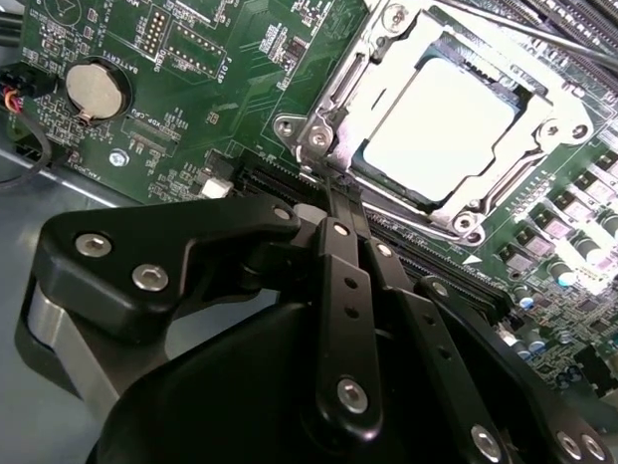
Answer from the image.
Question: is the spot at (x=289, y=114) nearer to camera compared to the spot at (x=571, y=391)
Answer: yes

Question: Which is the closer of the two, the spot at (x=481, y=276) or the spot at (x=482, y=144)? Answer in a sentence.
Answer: The spot at (x=482, y=144) is the nearer one.

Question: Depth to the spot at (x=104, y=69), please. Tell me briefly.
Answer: 13.5 cm from the camera.

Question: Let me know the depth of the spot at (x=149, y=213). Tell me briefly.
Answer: Looks like 8.7 cm.

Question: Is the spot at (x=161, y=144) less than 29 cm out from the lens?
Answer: yes

